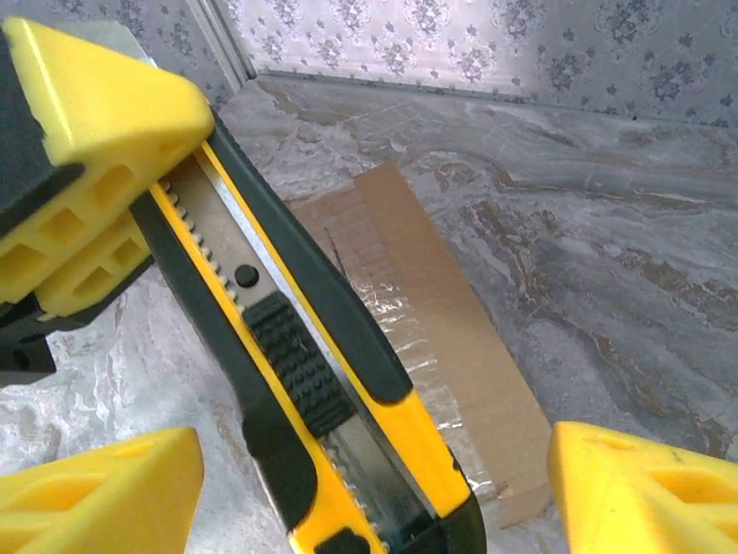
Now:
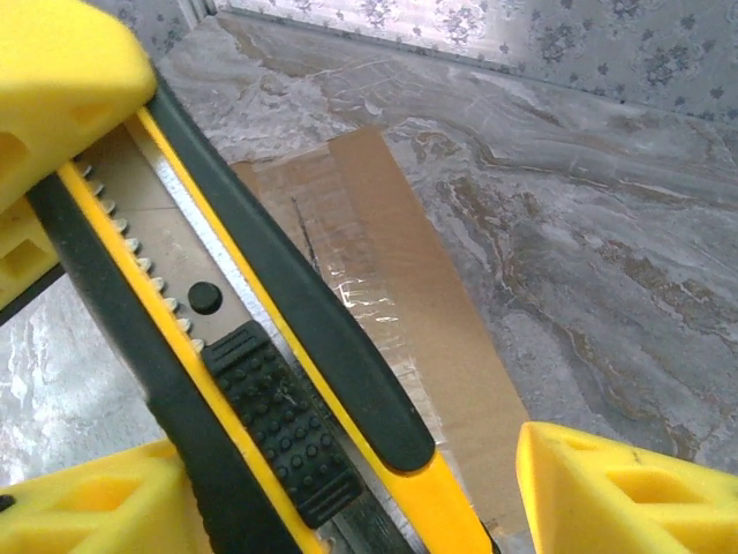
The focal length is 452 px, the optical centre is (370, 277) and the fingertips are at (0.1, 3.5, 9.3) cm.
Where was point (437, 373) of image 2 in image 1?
[453, 365]
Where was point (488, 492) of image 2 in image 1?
[499, 459]
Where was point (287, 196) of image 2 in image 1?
[321, 226]
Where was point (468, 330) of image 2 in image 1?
[478, 328]
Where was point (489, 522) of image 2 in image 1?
[501, 483]
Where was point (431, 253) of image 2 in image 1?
[445, 264]
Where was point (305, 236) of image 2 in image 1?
[337, 258]
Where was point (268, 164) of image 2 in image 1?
[304, 201]
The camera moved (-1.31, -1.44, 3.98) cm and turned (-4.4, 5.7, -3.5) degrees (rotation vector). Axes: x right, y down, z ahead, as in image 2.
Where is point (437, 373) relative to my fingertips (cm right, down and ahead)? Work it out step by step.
In image 1: (453, 365)
Lens distortion: small
Without the rotation = (453, 365) rotated by (4.4, -5.7, 3.5) degrees = (402, 332)
Parallax in y = 332 - 373 = -41 px
Pixels from centre = 332 - 277 = 55 px
Depth = (focal length * move down - pixels from centre * move ahead) / parallax = (452 * (-1.44) - 55 * 3.98) / (-41) = (-650.88 - 218.9) / (-41) = -869.78 / (-41) = 21.2 cm
Right of the camera = (x - centre x) * depth / focal length = (437 - 370) * 21.2 / 452 = 3.1 cm
Down from the camera = (y - centre y) * depth / focal length = (373 - 277) * 21.2 / 452 = 4.5 cm
Offset = (right, down, depth) - fingertips = (3.1, 4.5, 21.2) - (0.1, 3.5, 9.3) = (3.0, 1.0, 11.9) cm
If I closed now, would that point be between the fingertips? no
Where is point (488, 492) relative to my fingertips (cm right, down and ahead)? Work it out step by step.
In image 1: (499, 459)
Lens distortion: small
Without the rotation = (499, 459) rotated by (4.4, -5.7, 3.5) degrees = (439, 422)
Parallax in y = 422 - 492 = -70 px
Pixels from centre = 422 - 277 = 145 px
Depth = (focal length * move down - pixels from centre * move ahead) / parallax = (452 * (-1.44) - 145 * 3.98) / (-70) = (-650.88 - 577.1) / (-70) = -1227.98 / (-70) = 17.5 cm
Right of the camera = (x - centre x) * depth / focal length = (488 - 370) * 17.5 / 452 = 4.6 cm
Down from the camera = (y - centre y) * depth / focal length = (492 - 277) * 17.5 / 452 = 8.3 cm
Offset = (right, down, depth) - fingertips = (4.6, 8.3, 17.5) - (0.1, 3.5, 9.3) = (4.5, 4.8, 8.2) cm
If I closed now, would that point be between the fingertips? no
